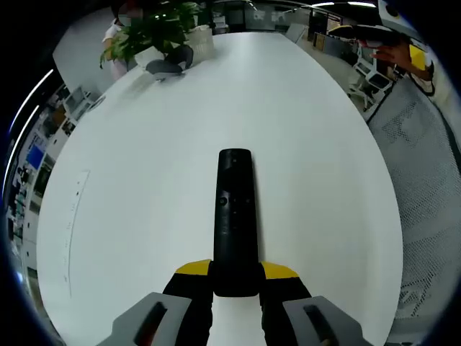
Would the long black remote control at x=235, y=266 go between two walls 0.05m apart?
Yes.
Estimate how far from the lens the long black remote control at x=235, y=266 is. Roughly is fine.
11cm.
